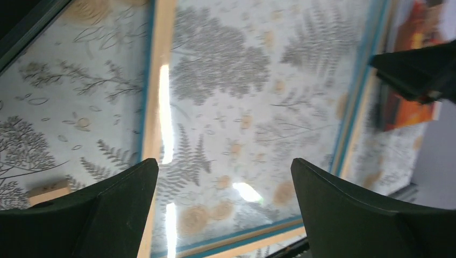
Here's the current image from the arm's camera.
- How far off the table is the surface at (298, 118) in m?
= 0.000
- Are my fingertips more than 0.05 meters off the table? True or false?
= true
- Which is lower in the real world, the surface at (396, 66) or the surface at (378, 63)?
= surface at (378, 63)
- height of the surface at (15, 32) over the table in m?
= 0.051
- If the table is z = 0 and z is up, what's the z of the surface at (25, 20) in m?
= 0.052
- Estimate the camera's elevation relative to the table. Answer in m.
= 0.213
